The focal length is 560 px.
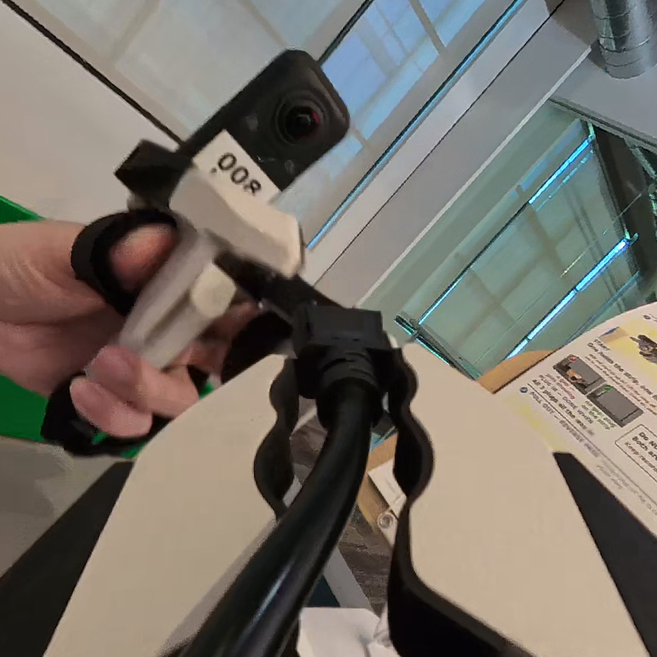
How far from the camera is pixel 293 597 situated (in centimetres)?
6.9

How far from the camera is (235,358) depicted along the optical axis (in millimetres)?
231

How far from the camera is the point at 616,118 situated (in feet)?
10.47

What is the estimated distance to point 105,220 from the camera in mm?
205

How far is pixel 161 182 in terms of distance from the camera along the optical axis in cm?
19.0

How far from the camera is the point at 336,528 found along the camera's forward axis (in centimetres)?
8.2

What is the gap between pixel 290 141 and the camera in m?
0.27

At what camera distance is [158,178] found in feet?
0.63
